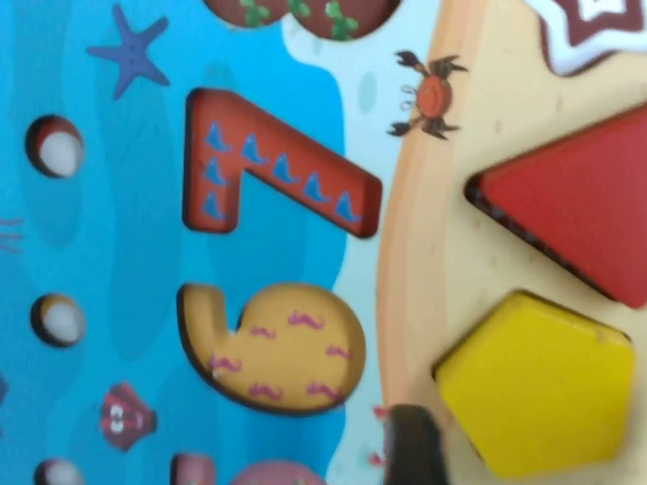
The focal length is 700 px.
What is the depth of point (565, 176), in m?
0.117
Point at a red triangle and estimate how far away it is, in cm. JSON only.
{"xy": [590, 207], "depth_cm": 11.8}
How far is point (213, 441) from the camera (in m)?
0.146
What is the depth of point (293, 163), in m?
0.128
